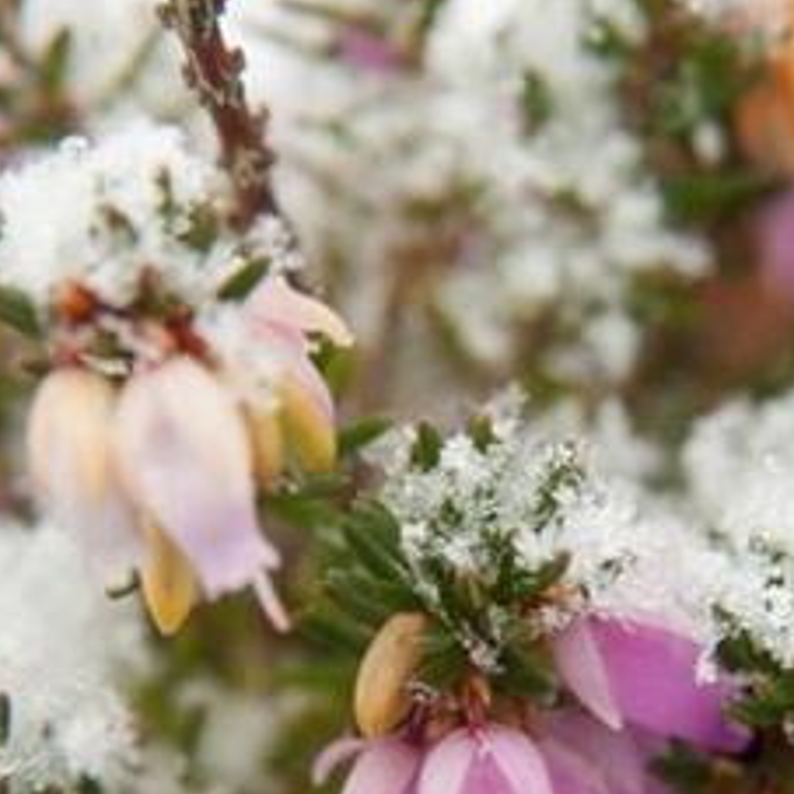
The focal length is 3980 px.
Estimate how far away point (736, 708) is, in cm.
10.7
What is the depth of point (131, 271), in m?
0.102
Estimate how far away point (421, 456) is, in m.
0.108
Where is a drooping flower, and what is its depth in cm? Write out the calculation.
Pixel: (162, 362)
Opposite edges: (99, 141), (278, 624)
Span in the image = sqrt((278 - 99)^2 + (624 - 141)^2) = 515 px
Physical span ≈ 1.3 cm
Depth = focal length * physical span / span in the image = 3980 * 1.3 / 515 = 10.0 cm
